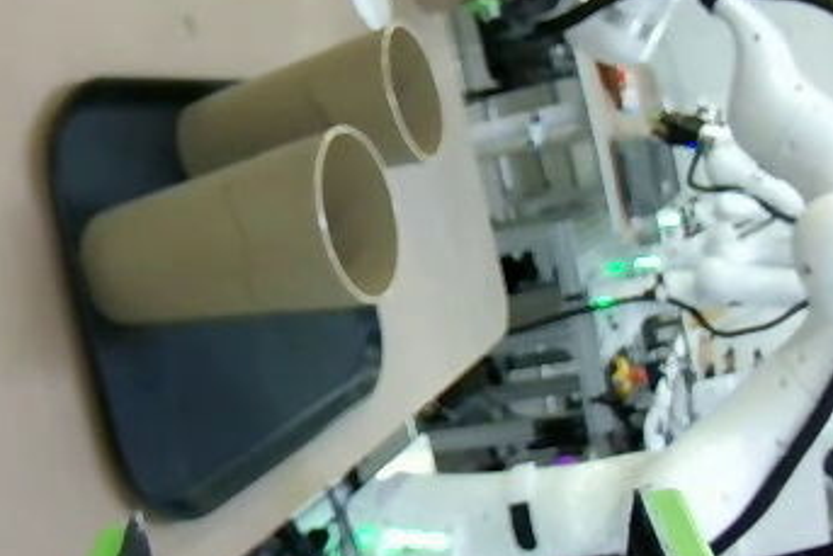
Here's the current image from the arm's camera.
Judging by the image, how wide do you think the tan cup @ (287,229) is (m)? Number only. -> 0.071
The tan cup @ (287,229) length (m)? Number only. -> 0.168
